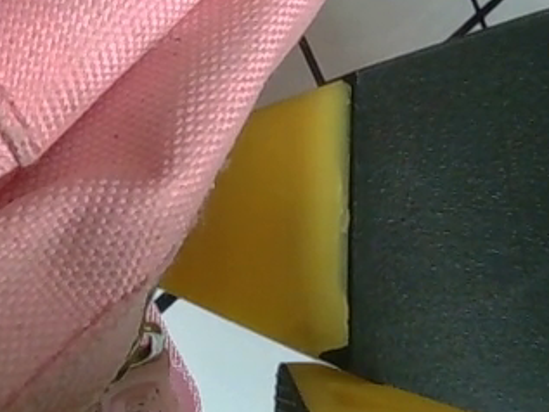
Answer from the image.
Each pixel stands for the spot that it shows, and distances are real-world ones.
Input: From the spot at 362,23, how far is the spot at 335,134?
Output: Approximately 0.155 m.
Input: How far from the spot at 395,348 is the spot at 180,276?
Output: Approximately 0.029 m.
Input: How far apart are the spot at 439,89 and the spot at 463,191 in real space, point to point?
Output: Approximately 0.013 m.
